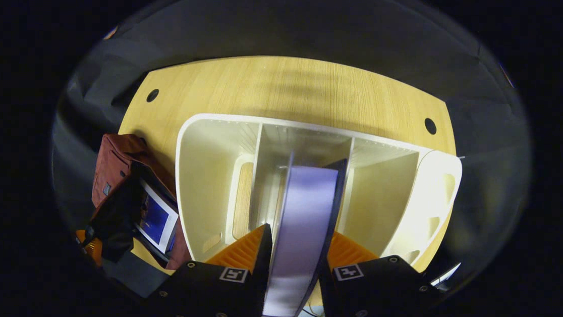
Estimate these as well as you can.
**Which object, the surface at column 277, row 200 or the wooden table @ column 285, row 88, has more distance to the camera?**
wooden table @ column 285, row 88

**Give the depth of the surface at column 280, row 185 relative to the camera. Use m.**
0.296

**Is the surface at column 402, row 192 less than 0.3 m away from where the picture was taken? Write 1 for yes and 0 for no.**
1

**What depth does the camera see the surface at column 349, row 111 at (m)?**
0.326

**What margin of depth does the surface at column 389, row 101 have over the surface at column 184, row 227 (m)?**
0.165

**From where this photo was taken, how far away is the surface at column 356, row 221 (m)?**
0.235

